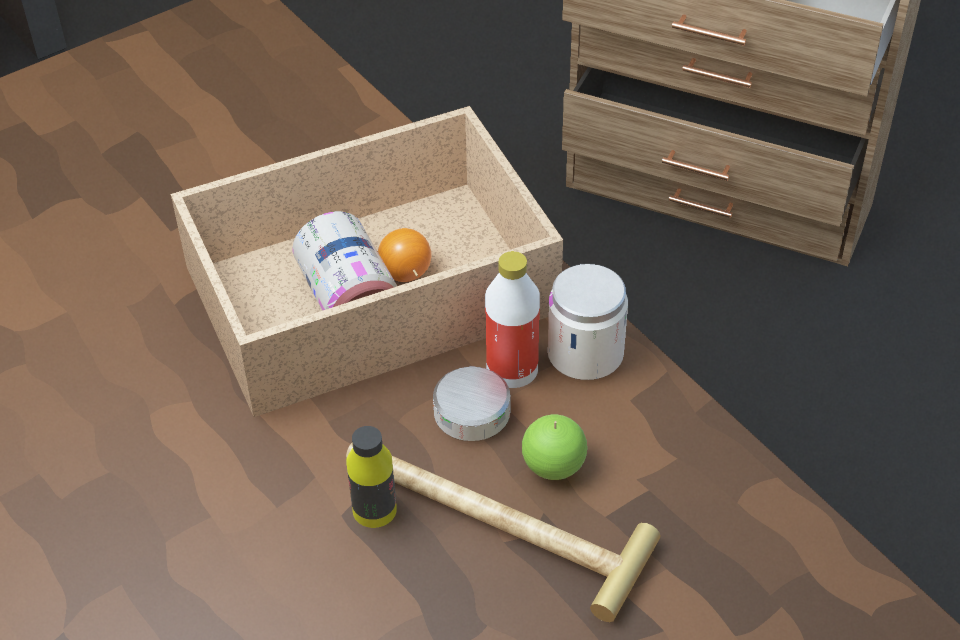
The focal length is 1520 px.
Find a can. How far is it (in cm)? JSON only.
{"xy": [471, 403], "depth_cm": 165.9}
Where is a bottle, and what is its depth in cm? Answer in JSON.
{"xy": [513, 322], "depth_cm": 164.0}
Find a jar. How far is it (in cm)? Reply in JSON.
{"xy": [587, 322], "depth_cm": 165.4}
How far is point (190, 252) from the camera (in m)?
1.769
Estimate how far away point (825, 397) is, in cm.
274.1
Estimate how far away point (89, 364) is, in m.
1.752
